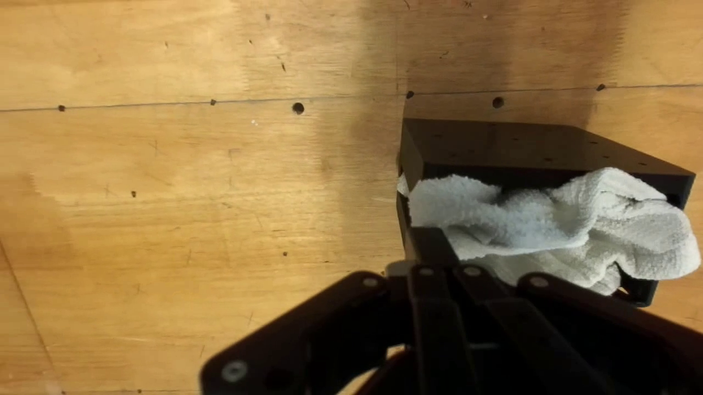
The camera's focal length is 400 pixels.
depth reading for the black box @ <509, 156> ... 8.7 inches
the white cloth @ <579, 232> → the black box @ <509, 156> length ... 2.2 inches
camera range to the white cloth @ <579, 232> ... 7.1 inches
